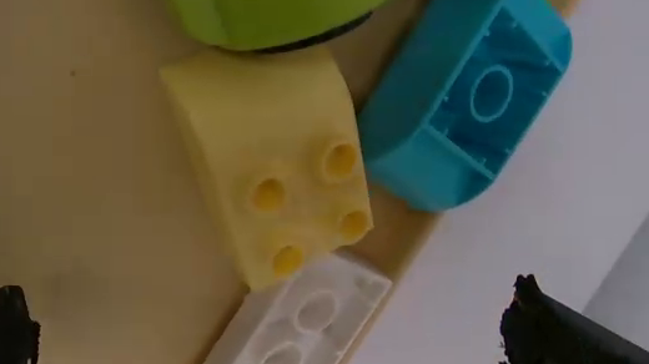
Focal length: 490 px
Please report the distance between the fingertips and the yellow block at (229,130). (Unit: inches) 1.5
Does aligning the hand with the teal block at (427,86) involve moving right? yes
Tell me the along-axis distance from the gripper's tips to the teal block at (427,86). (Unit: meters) 0.030
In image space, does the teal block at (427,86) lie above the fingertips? yes
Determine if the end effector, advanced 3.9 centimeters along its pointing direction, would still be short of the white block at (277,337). no
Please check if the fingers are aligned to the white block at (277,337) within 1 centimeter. no
